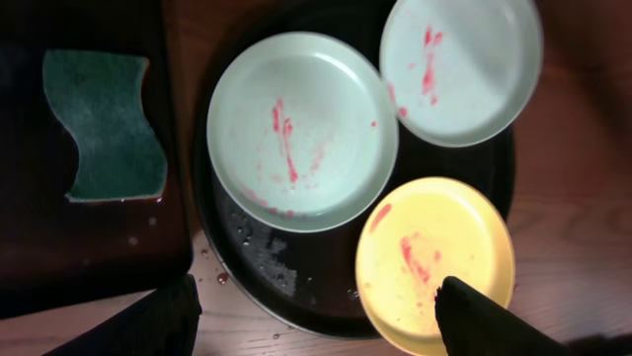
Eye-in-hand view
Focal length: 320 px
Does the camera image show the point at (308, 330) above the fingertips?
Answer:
No.
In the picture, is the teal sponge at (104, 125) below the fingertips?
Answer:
No.
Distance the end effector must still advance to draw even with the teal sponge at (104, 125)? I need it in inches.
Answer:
6.6 in from the fingertips.
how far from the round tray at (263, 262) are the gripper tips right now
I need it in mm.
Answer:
Close to 227 mm.
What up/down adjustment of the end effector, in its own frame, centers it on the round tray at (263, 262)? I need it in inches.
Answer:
Move 5.4 in down.
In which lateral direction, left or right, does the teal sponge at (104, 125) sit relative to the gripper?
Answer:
Left.
